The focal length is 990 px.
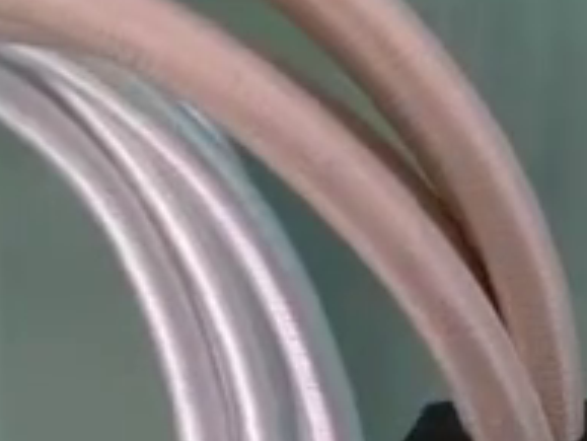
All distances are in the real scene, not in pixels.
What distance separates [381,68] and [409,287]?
21 millimetres

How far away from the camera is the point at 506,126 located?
11.9 cm

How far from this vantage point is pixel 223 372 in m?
0.120

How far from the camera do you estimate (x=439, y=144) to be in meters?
0.094

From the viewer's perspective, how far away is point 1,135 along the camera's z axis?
5.09 inches

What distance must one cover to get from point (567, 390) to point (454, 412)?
0.041 feet

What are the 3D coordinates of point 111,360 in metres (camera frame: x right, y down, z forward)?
(-0.023, 0.018, 0.131)

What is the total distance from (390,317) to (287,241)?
1.5 cm

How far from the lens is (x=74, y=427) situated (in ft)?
0.440

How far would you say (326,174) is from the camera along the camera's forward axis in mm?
94

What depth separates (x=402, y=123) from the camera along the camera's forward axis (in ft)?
0.314

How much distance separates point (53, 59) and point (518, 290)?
0.191ft

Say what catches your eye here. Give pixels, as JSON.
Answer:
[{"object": "coiled beige cable", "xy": [354, 16]}]

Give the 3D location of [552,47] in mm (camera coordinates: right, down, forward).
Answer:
(31, -21, 117)

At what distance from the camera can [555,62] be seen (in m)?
0.117
